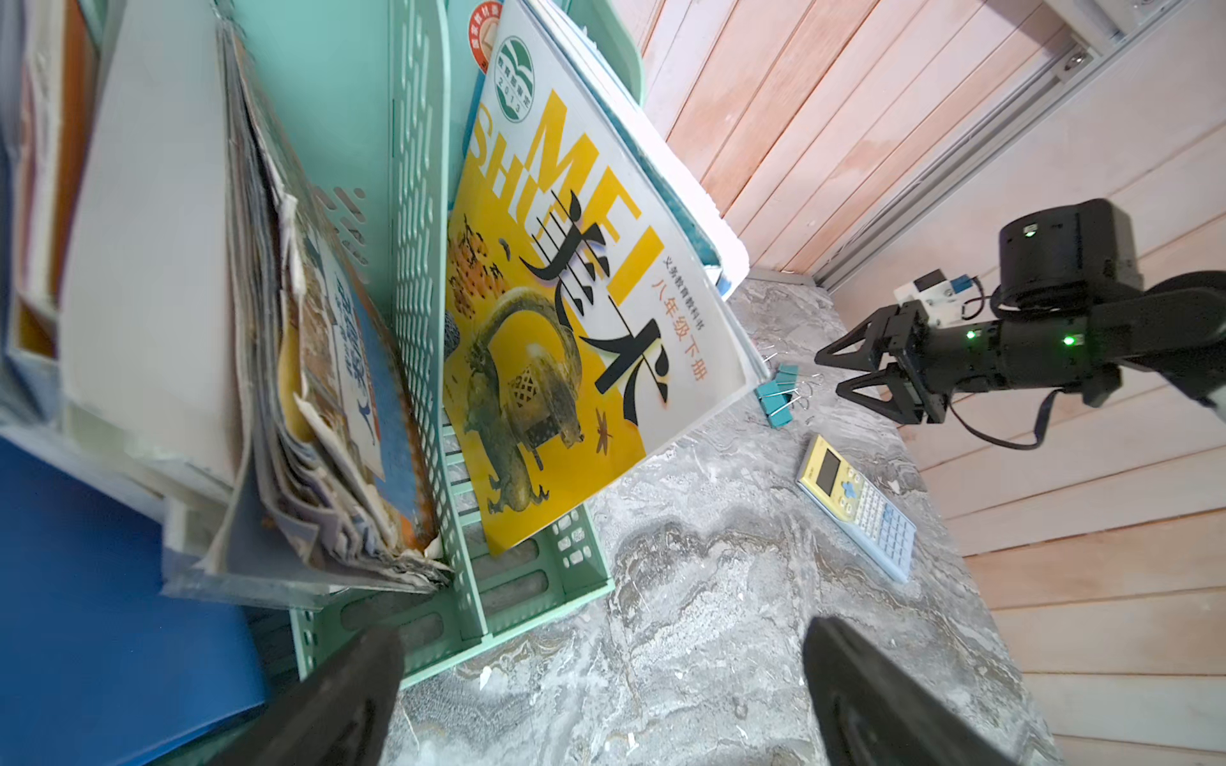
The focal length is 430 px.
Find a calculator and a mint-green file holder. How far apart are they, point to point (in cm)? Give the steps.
Calculator: pixel (836, 485), depth ≈ 50.2 cm
Mint-green file holder: pixel (351, 62), depth ≈ 20.3 cm
Difference across the image ≈ 46.5 cm
Depth difference = 50.2 - 20.3 = 29.9 cm
Distance = √(difference across the image² + depth difference²) = √(46.5² + 29.9²) = 55.3 cm
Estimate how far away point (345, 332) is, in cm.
18.5
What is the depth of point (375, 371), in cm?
23.3
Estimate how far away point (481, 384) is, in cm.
31.0
